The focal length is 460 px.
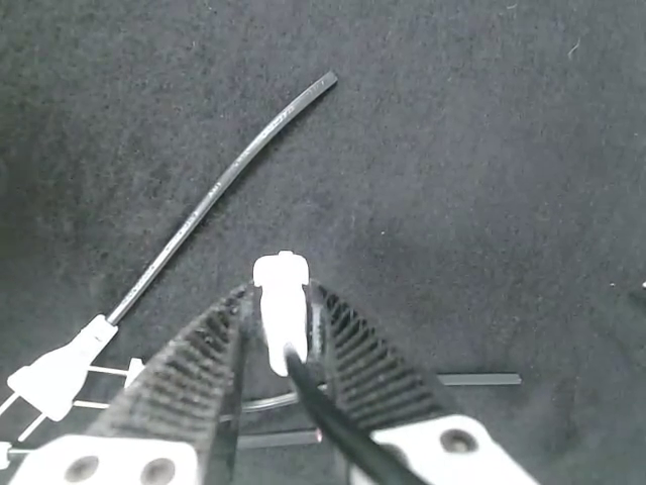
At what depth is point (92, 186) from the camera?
0.175 metres

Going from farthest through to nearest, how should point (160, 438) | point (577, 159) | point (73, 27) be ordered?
point (577, 159), point (73, 27), point (160, 438)

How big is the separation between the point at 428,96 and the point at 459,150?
25mm

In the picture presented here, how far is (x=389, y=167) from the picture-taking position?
0.187m

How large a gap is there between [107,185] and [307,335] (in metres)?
0.105

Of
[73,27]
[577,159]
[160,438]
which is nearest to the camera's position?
[160,438]

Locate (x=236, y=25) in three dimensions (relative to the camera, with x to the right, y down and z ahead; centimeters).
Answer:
(-3.0, -7.9, 17.4)

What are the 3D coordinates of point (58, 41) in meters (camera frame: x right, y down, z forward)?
(-0.095, -0.071, 0.168)

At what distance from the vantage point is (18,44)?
0.546 feet

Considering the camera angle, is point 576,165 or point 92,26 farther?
point 576,165

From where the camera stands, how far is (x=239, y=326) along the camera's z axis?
109 millimetres

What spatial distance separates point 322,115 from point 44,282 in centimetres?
12.6

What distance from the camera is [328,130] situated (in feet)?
0.598

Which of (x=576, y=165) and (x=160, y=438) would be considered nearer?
(x=160, y=438)

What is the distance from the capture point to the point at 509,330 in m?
0.200

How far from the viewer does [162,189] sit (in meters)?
0.178

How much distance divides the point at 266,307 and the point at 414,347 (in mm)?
98

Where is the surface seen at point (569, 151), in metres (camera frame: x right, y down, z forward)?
(0.106, -0.036, 0.194)

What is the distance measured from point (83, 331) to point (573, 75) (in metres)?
0.223

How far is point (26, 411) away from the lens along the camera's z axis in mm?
184

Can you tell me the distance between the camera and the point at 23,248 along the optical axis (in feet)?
0.576

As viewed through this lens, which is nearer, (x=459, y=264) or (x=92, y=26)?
(x=92, y=26)

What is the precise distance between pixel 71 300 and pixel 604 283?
0.734ft
